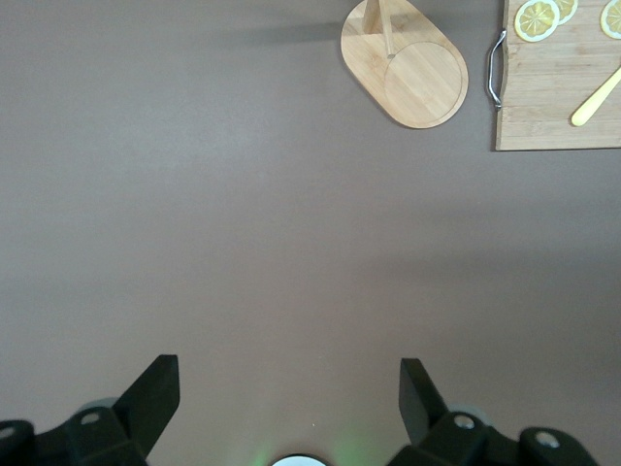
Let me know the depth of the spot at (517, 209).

It's about 61 cm away.

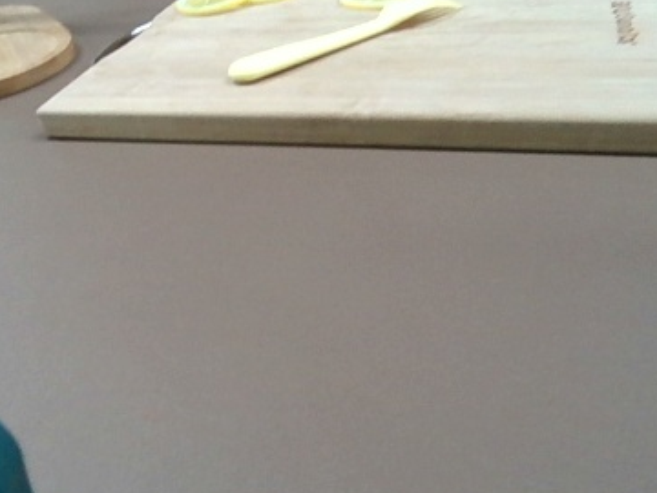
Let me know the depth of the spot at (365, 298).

It's about 25 cm away.

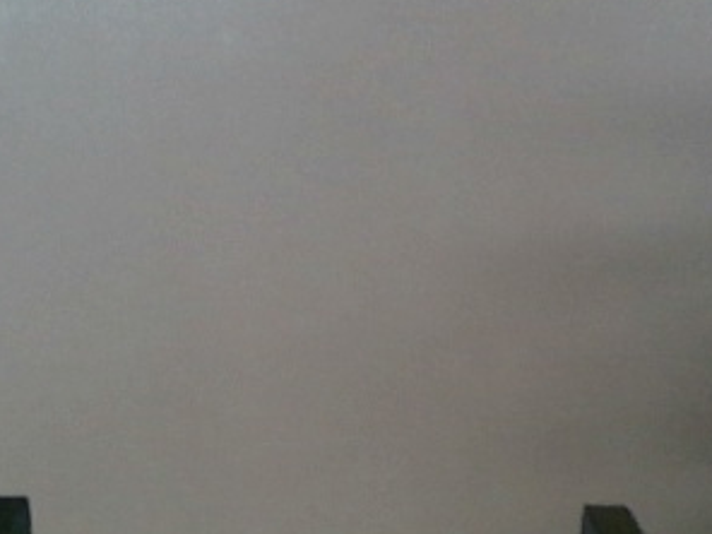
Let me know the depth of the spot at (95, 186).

It's about 62 cm away.

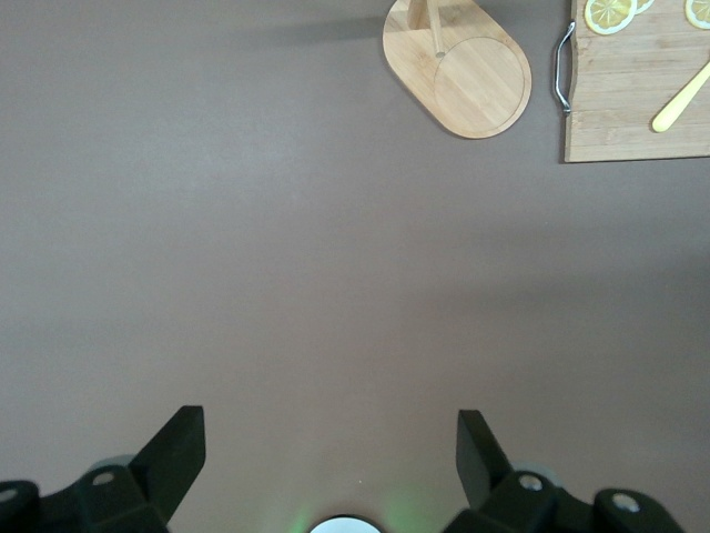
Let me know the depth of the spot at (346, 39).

It's about 57 cm away.

